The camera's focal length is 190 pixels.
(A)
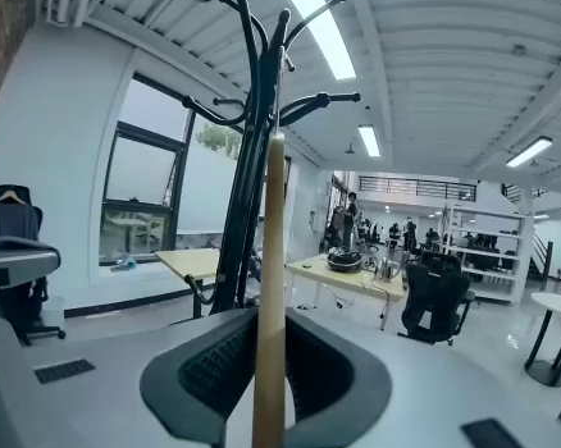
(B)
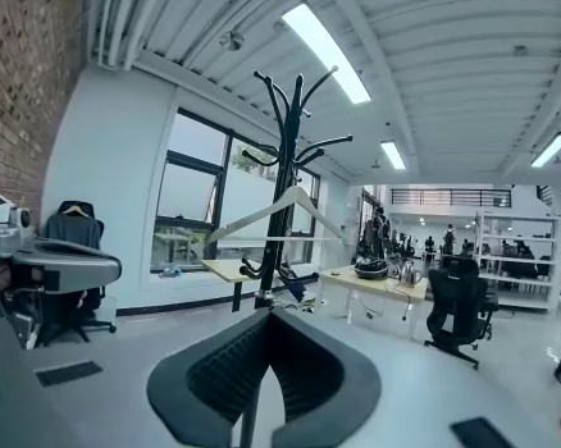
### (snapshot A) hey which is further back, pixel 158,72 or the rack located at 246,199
Pixel 158,72.

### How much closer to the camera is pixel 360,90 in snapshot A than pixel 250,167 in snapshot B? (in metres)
1.08 meters.

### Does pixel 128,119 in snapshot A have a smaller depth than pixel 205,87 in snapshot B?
Yes.

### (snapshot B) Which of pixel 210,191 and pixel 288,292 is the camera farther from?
Pixel 288,292.

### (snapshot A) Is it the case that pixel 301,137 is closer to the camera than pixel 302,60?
No.

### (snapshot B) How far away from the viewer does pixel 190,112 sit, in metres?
2.12 meters.

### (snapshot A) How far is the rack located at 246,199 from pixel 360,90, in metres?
2.53 meters.

